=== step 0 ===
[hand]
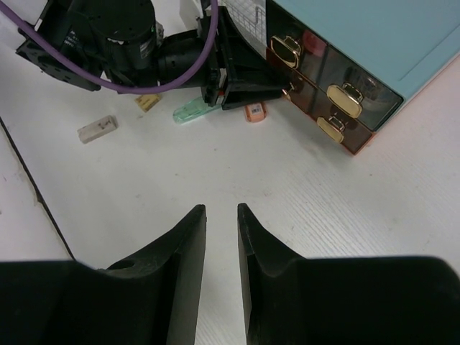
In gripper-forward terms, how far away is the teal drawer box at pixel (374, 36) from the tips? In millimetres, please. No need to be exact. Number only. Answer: 169
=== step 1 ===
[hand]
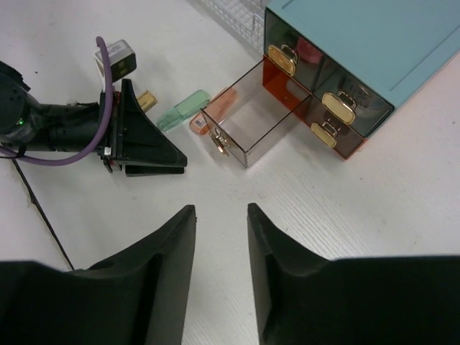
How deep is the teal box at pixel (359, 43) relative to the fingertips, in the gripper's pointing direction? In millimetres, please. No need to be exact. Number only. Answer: 181
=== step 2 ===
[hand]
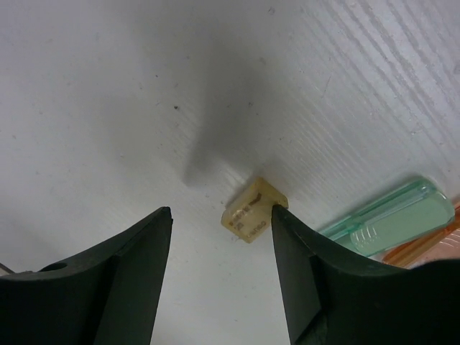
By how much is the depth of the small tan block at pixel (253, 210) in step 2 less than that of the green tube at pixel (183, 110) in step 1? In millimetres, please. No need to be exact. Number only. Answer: 258
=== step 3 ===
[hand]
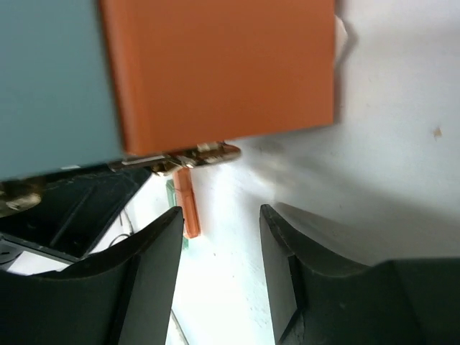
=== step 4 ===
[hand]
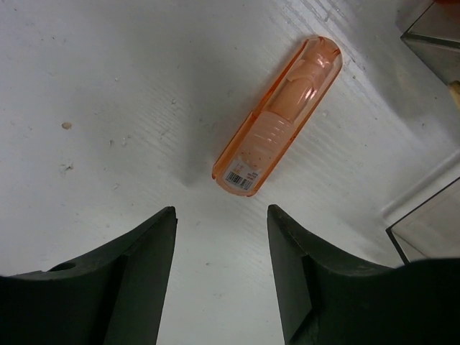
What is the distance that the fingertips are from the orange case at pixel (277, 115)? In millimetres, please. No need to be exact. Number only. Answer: 56
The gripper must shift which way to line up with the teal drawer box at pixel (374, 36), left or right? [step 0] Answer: right
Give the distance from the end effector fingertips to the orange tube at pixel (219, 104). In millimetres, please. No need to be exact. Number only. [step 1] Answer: 286
